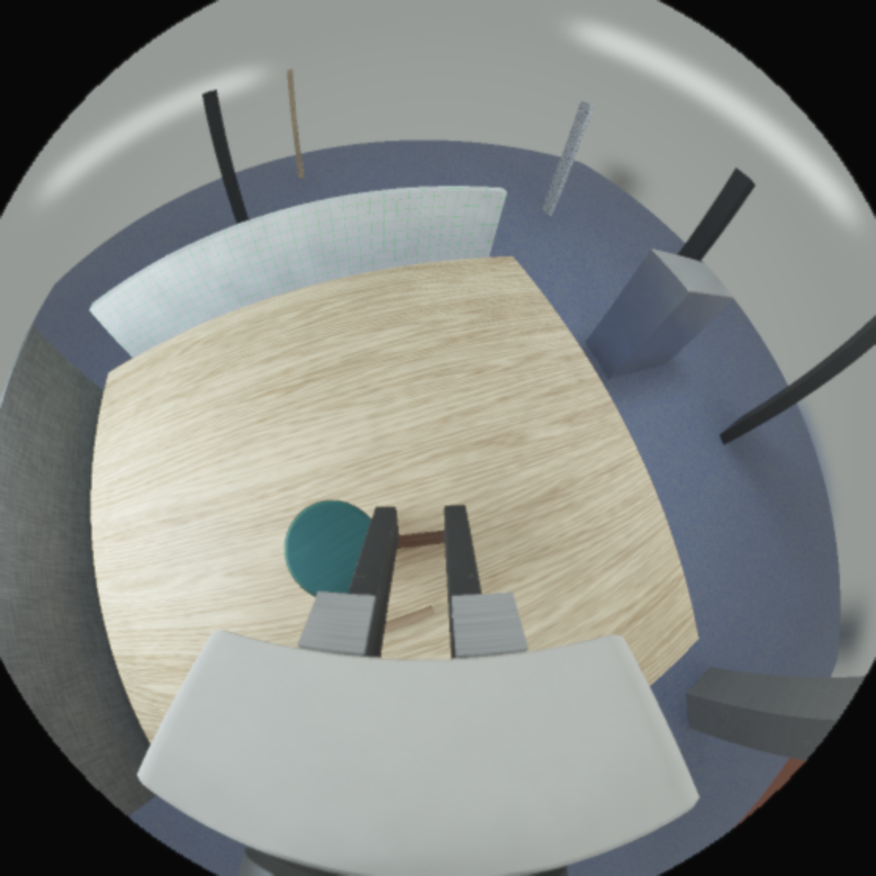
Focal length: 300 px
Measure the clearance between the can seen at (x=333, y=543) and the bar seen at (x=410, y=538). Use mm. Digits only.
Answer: 5
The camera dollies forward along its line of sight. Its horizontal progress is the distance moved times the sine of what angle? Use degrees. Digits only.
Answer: 23
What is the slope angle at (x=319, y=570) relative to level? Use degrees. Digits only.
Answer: 0
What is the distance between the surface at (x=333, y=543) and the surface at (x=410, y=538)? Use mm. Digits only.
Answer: 109
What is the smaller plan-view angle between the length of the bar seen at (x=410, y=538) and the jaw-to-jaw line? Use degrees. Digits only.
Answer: 7
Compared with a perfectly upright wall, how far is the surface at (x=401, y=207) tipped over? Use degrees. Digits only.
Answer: 0
